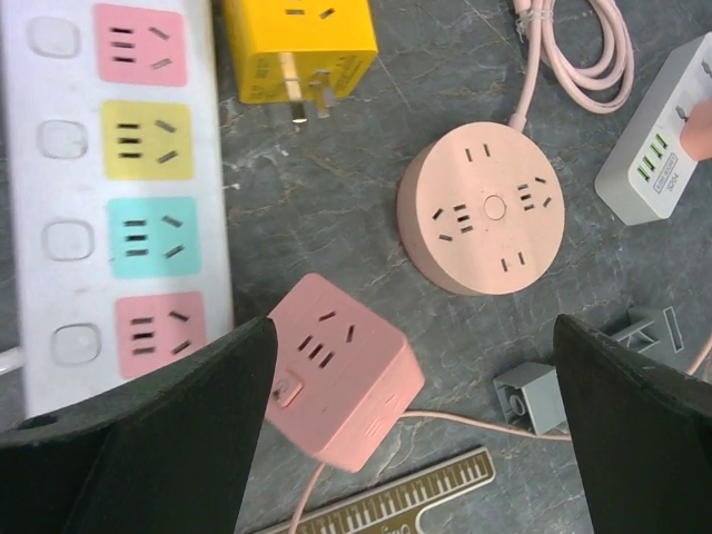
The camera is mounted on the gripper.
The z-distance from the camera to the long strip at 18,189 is 7.4 inches.
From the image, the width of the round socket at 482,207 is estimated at 4.1 inches.
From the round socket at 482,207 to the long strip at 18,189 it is 8.3 inches.
